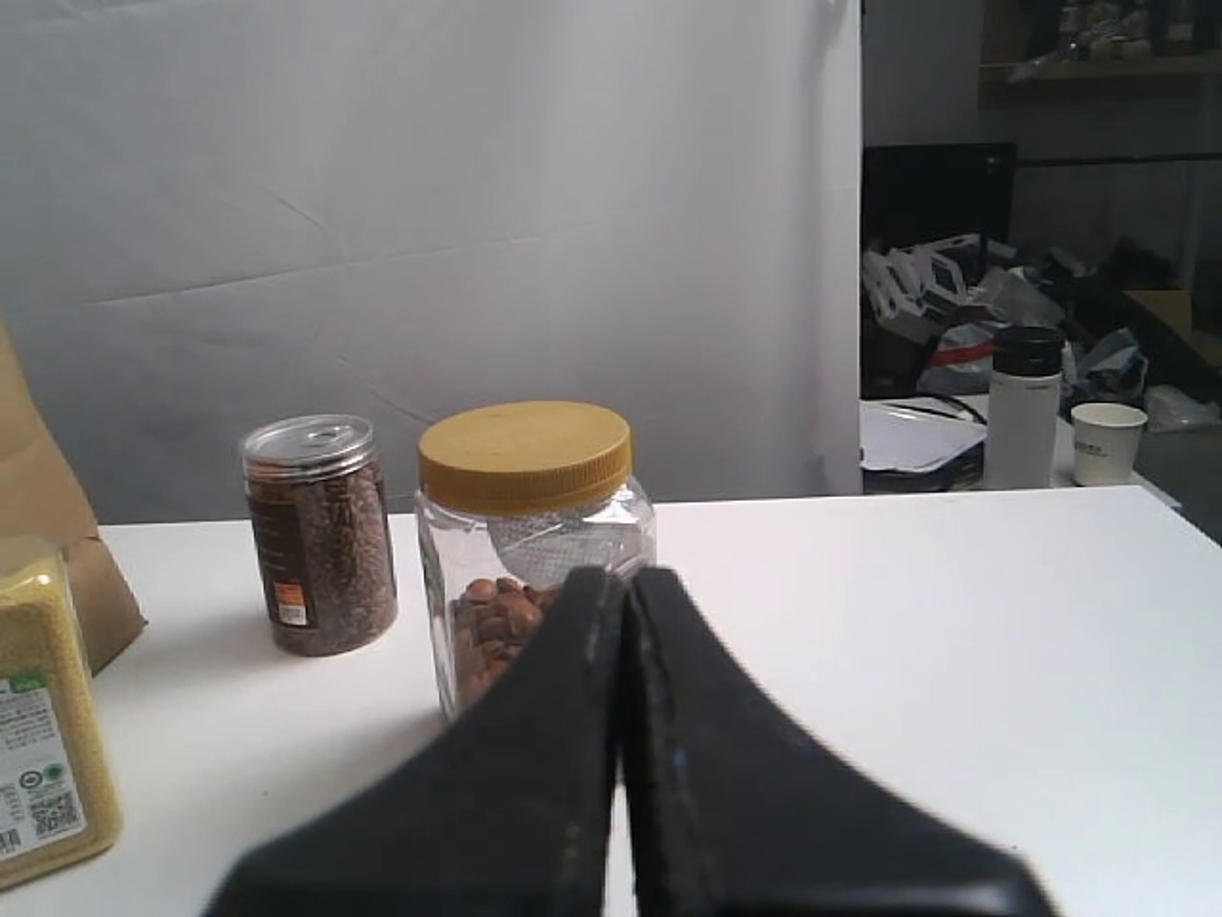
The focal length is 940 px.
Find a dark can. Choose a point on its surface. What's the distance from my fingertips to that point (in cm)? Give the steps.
Where the fingertips would meet: pixel (621, 684), depth ≈ 12.0 cm
Dark can: pixel (316, 491), depth ≈ 51.1 cm
Forward = object depth - fingertip depth = 51.1 - 12.0 = 39.1 cm
Right of the fingertips ≈ -16.0 cm
Down from the fingertips ≈ 0.5 cm
Distance = sqrt(forward^2 + right^2 + down^2) = sqrt(39.1^2 + (-16.0)^2 + 0.5^2) = 42.2 cm
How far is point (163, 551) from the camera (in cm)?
67.3
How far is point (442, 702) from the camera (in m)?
0.45
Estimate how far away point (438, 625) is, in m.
0.43
